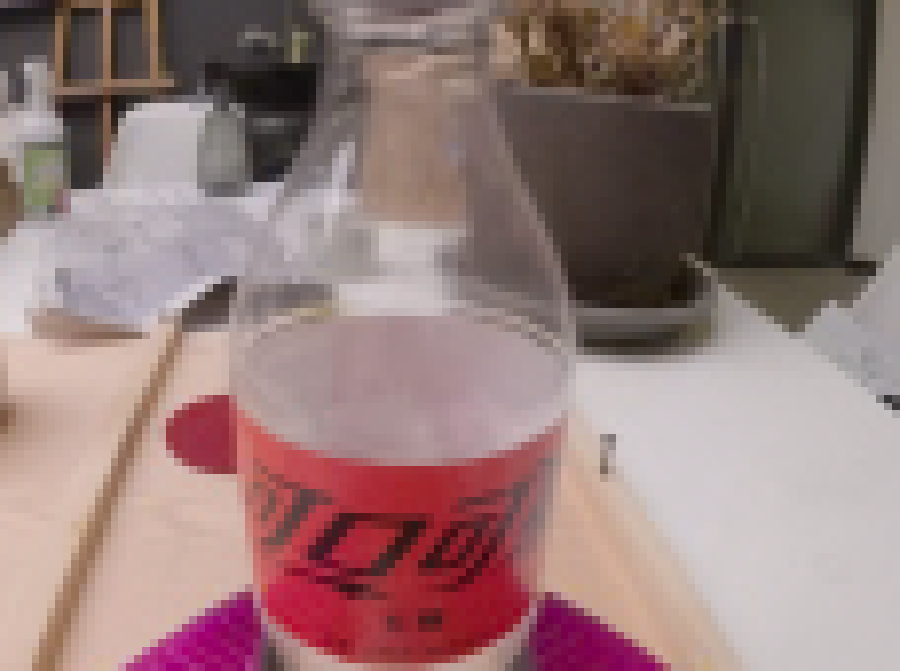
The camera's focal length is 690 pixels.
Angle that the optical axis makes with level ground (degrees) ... 24°
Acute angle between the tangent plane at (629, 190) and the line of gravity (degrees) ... 1°
